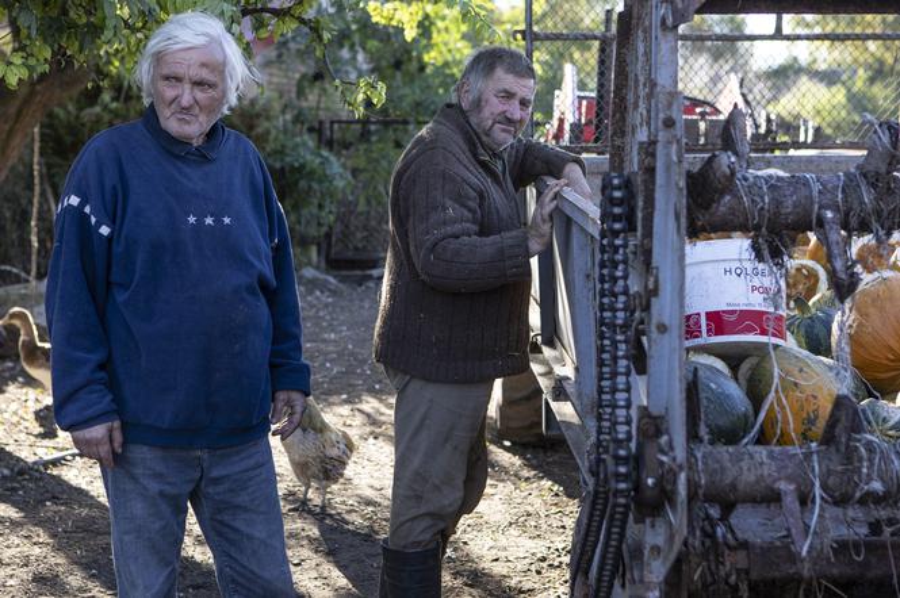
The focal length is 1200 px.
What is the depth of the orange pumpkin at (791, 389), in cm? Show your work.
Edge pixels: (789, 346), (789, 446)
Actual size ~ 31.4 cm
Apparent size = 446 - 346 = 100 px
Distance from the camera = focal length * actual size / apparent size = 1200 * 31.4 / 100 = 376.8 cm
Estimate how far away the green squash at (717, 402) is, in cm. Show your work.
Edge pixels: (704, 363), (734, 445)
Actual size ~ 27.0 cm
Apparent size = sqrt((734 - 704)**2 + (445 - 363)**2) = 87 px
Distance from the camera = focal length * actual size / apparent size = 1200 * 27.0 / 87 = 372.4 cm
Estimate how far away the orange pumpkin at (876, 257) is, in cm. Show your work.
Edge pixels: (856, 251), (895, 251)
Actual size ~ 16.4 cm
Apparent size = 895 - 856 = 39 px
Distance from the camera = focal length * actual size / apparent size = 1200 * 16.4 / 39 = 504.6 cm
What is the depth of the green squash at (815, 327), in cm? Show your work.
Edge pixels: (831, 298), (830, 356)
Actual size ~ 22.3 cm
Apparent size = sqrt((831 - 830)**2 + (356 - 298)**2) = 58 px
Distance from the camera = focal length * actual size / apparent size = 1200 * 22.3 / 58 = 461.4 cm
